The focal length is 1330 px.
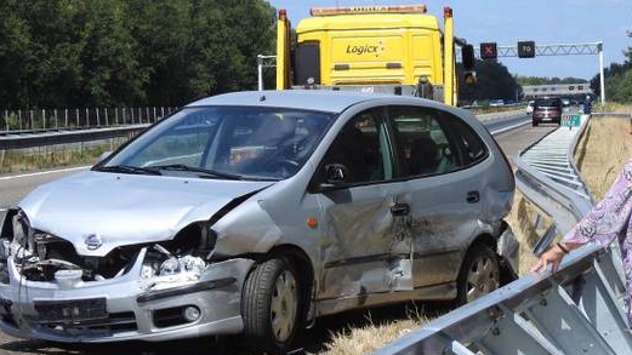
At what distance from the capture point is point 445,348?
4.22m

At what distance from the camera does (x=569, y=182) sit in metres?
13.3

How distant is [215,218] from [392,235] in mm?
1569

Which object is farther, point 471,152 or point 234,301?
point 471,152

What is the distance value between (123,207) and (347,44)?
1329 cm

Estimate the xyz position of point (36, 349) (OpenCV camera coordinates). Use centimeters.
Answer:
(-168, 104, 809)

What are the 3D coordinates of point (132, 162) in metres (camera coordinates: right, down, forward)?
(-1.20, -0.10, 8.80)

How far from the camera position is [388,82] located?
20238 mm

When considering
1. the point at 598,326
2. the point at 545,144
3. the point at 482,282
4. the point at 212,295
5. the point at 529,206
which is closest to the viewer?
the point at 598,326

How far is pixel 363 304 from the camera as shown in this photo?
8333 mm

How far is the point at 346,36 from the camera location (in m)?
20.6

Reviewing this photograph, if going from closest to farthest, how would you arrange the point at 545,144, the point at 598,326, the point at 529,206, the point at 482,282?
the point at 598,326
the point at 482,282
the point at 529,206
the point at 545,144

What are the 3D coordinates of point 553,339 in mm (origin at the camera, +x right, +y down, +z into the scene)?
(996, 681, 5543)

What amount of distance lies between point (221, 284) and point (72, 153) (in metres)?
28.0

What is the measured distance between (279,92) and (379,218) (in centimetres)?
140

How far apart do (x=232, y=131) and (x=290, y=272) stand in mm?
1304

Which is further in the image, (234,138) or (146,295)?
(234,138)

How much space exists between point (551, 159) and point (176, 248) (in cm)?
1065

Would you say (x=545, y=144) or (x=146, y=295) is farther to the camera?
(x=545, y=144)

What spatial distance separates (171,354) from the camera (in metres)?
7.87

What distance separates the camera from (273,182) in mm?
7889

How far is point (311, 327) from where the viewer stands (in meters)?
8.65

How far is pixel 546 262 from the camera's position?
5.23m
